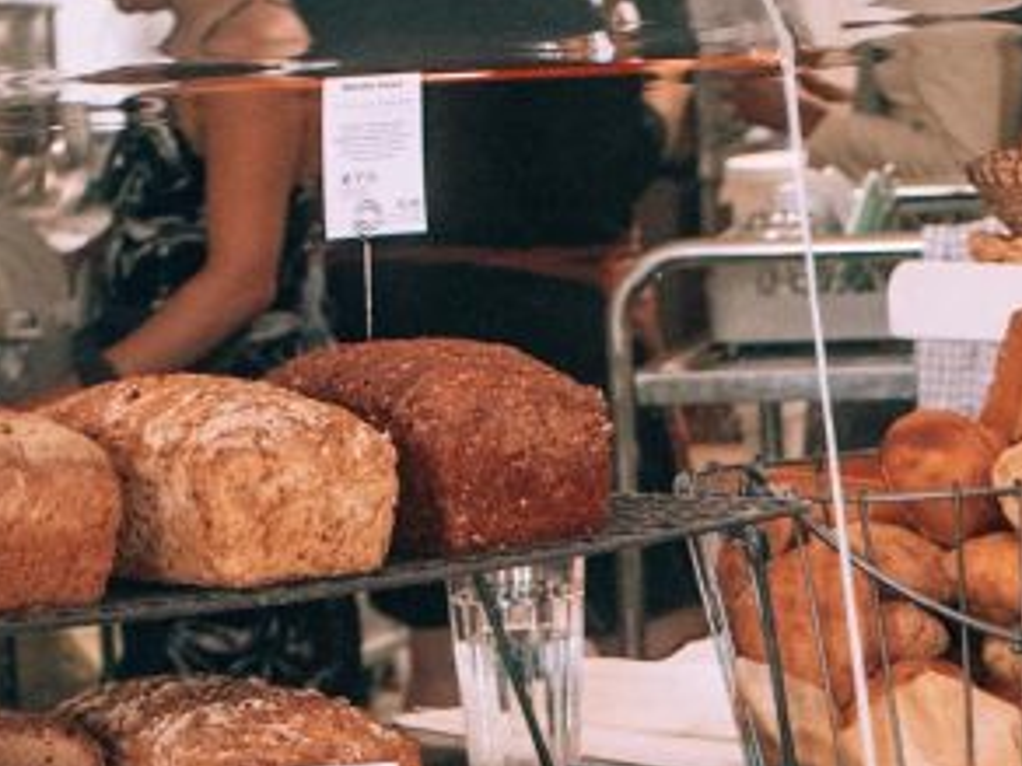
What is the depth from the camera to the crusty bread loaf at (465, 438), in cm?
192.7
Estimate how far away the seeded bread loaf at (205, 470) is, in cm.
184.2
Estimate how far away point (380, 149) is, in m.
2.07
